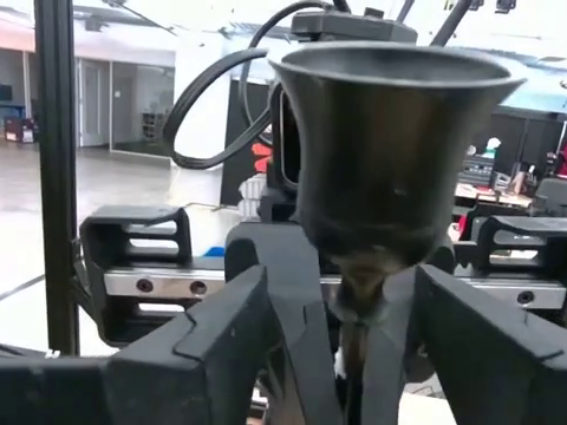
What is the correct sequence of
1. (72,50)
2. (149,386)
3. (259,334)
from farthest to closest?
(72,50), (259,334), (149,386)

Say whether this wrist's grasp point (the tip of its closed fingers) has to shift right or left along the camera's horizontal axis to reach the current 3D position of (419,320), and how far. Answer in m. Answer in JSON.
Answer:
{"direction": "right", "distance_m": 0.021}

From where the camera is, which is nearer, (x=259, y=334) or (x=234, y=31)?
(x=259, y=334)

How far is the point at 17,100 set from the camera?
18.446ft

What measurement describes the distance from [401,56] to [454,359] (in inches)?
2.70

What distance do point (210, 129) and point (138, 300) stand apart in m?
5.761

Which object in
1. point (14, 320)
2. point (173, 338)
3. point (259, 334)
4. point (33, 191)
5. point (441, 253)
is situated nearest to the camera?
point (173, 338)

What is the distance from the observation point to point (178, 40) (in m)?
5.703

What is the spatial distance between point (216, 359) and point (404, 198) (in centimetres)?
4.7

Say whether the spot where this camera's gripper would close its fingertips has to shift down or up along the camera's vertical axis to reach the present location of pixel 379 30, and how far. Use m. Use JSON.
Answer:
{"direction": "up", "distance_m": 0.104}

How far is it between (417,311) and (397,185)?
0.143 feet

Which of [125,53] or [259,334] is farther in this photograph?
[125,53]

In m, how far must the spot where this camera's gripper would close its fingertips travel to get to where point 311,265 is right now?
0.011

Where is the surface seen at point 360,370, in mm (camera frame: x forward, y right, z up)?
(92, 19, -38)

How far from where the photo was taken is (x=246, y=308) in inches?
3.21

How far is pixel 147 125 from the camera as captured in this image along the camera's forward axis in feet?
19.564

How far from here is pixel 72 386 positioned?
0.119 ft

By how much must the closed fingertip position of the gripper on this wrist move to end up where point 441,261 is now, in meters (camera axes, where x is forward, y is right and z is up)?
(0.011, 0.034, 0.004)

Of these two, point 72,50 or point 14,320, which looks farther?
point 14,320

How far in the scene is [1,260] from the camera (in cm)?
304.3

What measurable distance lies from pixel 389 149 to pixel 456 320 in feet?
0.131

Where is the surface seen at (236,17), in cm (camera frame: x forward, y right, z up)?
(528.3, -63.6, 269.3)

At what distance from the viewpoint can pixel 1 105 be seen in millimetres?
5568

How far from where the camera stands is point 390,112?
0.066 meters

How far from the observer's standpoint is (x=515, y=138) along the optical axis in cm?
452.7

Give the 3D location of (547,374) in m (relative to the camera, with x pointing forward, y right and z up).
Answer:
(0.054, 0.039, -0.024)

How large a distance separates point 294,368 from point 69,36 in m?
0.584
